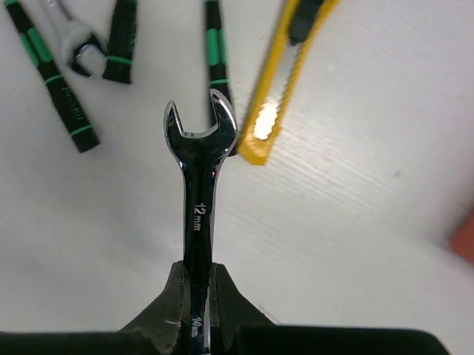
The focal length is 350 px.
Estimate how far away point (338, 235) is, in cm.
27.4
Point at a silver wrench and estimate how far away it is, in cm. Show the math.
Position in the image: (82, 44)
Endpoints: (60, 46), (86, 24)
Size in pixels = sqrt((86 - 60)^2 + (46 - 24)^2) = 34 px
Physical size: about 2.2 cm
Distance = focal length * physical size / size in pixels = 350 * 2.2 / 34 = 22.6 cm
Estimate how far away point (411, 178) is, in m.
0.260
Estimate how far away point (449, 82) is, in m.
0.238
